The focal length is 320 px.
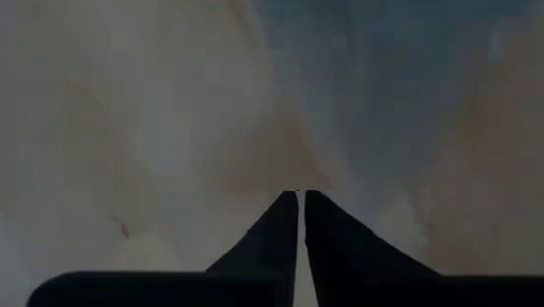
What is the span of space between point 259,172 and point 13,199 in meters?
0.146

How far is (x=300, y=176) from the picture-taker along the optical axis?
174 millimetres

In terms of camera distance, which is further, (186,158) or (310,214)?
(186,158)

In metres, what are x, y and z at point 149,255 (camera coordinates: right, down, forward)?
(-0.070, 0.058, 0.183)

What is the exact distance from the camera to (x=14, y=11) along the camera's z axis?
0.570 ft

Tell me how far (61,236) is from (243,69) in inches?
5.65

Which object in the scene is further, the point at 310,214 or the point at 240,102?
the point at 240,102

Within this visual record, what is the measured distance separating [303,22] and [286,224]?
12.4 cm

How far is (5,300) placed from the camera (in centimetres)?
19.1

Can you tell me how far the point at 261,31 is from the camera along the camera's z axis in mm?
168

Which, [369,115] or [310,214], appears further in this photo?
[369,115]

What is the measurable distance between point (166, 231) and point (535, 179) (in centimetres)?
20.2

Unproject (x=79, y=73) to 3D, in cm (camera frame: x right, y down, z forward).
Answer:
(-10.8, -4.5, 17.5)

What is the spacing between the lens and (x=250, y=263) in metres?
0.059

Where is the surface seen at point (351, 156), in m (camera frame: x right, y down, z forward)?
(0.042, 0.002, 0.172)

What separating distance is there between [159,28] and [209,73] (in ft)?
0.120

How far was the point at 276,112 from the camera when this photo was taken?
171 mm

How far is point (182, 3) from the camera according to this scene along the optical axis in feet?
0.552

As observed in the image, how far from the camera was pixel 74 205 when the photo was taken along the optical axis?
7.18 inches

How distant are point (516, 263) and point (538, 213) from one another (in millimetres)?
29

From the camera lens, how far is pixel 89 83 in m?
0.175
